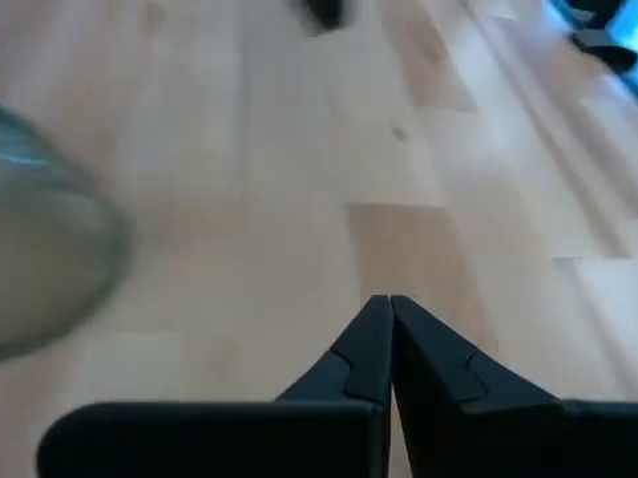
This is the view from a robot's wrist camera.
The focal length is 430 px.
How do the surface at (x=55, y=340) and the surface at (x=97, y=84) compare, which is closer to the camera?
the surface at (x=55, y=340)
How far from the camera would you say the surface at (x=234, y=260) is, in cm?
roughly 15.8 centimeters
How much distance separates the camera from the surface at (x=600, y=59), in cm?
roughly 33.9 centimeters
Is the surface at (x=121, y=170) further away from the camera than the surface at (x=140, y=308)? Return a boolean.
true
